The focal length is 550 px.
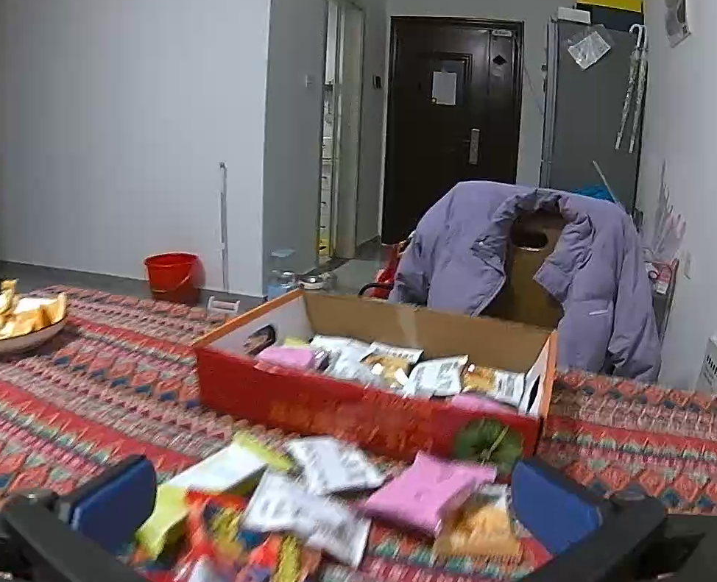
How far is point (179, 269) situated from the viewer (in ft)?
9.786

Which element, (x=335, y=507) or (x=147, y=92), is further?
(x=147, y=92)

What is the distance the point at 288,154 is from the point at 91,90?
1.386 m

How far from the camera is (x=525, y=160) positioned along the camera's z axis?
4.499 meters

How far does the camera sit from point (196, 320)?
0.767 metres

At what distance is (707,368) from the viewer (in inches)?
50.23

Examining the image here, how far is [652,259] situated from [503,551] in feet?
7.200

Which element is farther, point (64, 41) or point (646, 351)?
point (64, 41)

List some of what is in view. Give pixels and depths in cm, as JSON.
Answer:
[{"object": "pink packet", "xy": [426, 493], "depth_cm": 36.7}, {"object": "red cardboard box", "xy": [371, 412], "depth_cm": 44.7}]

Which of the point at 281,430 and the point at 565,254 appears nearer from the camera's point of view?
the point at 281,430

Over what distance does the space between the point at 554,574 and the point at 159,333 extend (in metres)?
0.711

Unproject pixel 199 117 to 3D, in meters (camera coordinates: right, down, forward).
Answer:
(-0.878, -0.987, 2.883)

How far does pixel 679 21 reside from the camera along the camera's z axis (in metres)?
1.709

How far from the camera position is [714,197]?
1425 millimetres

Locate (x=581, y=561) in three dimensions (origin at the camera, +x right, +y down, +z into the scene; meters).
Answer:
(0.032, 0.038, 0.066)

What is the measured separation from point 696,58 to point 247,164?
2.244 metres

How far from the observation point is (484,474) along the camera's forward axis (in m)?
0.390

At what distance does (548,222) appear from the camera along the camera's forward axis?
1.213 meters
